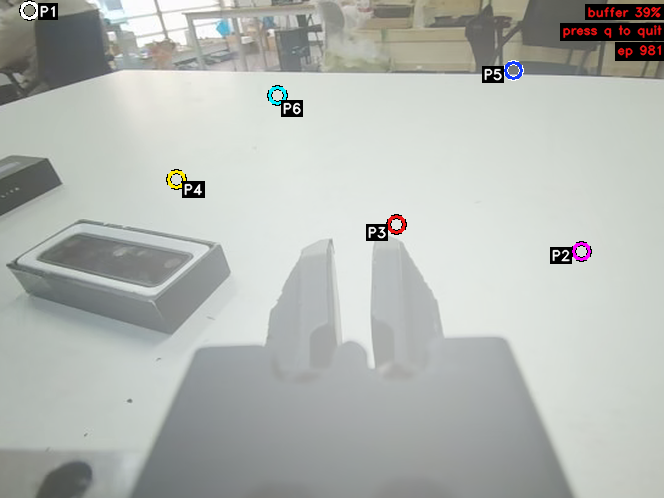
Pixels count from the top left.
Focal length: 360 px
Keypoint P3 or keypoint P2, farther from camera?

keypoint P3

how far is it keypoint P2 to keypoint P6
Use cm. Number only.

52.0

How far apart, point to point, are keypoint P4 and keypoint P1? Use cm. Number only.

208.4

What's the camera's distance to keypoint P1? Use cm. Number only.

169.8

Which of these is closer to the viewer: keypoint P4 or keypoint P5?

keypoint P4

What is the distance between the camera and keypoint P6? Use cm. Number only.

59.2

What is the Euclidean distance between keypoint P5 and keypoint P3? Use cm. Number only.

221.0

